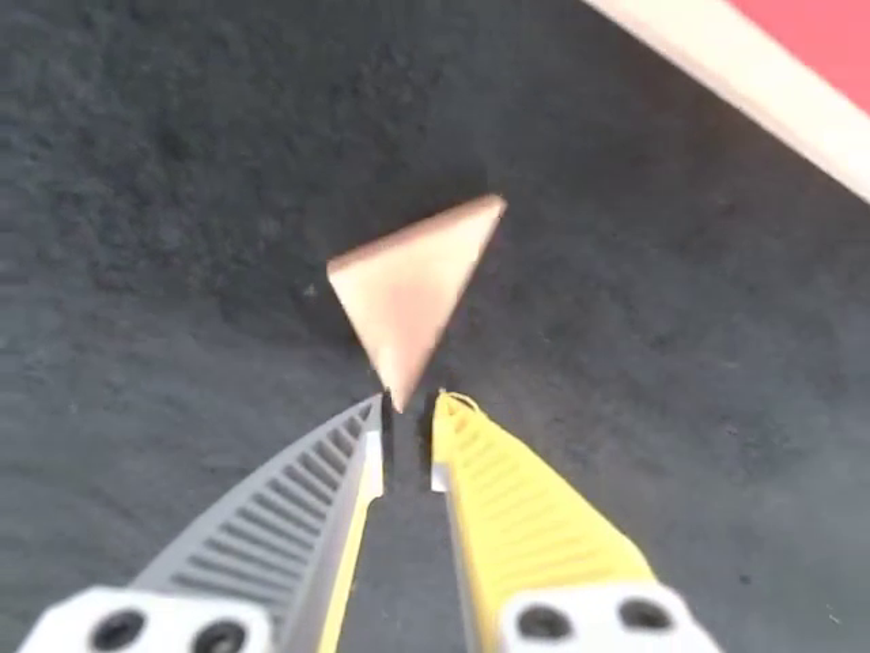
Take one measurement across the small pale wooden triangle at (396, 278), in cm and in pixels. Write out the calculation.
True size ≈ 2.5 cm
Endpoints: (346, 253), (454, 307)
Size in the image = sqrt((454 - 346)^2 + (307 - 253)^2) = 121 px
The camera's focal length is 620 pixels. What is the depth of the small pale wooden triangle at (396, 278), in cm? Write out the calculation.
Distance from the camera = focal length * true size / size in the image = 620 * 2.5 / 121 = 12.8 cm
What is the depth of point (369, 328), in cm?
12.4
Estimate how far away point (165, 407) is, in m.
0.12
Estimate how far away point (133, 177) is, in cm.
10.4
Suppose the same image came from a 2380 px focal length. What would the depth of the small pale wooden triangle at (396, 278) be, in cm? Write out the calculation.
Distance from the camera = focal length * true size / size in the image = 2380 * 2.5 / 121 = 49.2 cm
